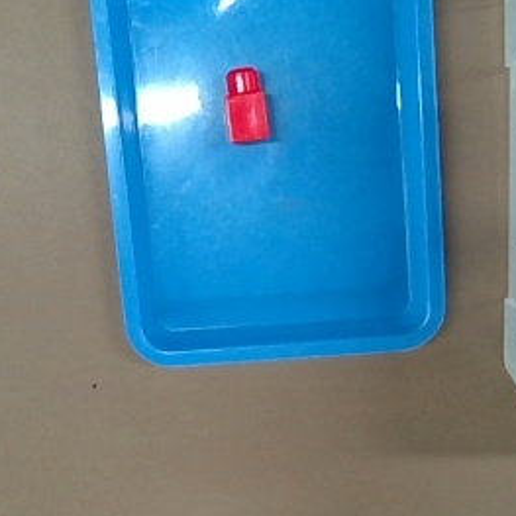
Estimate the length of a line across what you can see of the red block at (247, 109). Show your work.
True size: about 6.1 cm
Opposite edges: (244, 67), (250, 143)
Size in pixels = sqrt((250 - 244)^2 + (143 - 67)^2) = 76 px
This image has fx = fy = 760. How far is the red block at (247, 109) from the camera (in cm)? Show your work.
Depth = focal length * true size / size in pixels = 760 * 6.1 / 76 = 61.0 cm
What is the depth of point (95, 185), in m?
0.640
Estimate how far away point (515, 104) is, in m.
0.605
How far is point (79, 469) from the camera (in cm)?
68.5
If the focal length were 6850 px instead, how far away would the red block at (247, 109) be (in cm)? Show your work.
Depth = focal length * true size / size in pixels = 6850 * 6.1 / 76 = 549.8 cm
